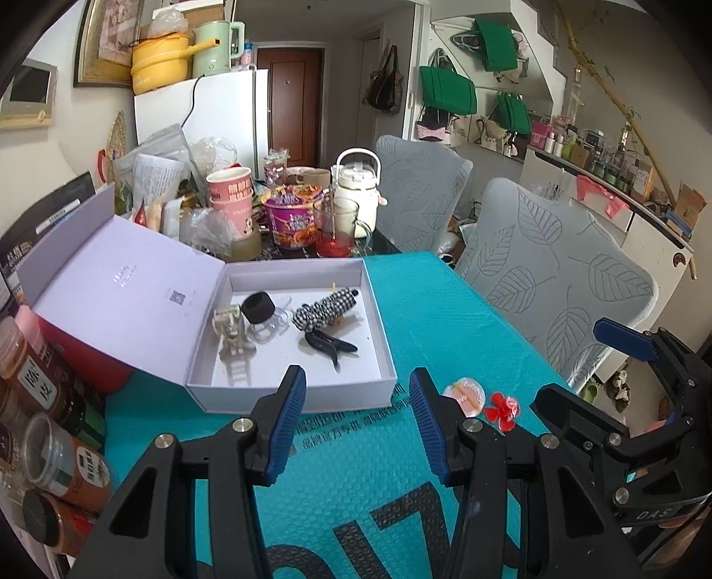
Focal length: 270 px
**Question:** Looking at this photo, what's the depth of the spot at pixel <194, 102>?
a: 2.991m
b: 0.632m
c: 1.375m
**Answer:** b

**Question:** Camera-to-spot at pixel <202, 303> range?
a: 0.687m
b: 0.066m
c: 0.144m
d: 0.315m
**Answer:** d

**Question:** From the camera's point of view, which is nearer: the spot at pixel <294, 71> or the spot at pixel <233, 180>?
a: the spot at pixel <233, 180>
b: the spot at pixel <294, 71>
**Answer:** a

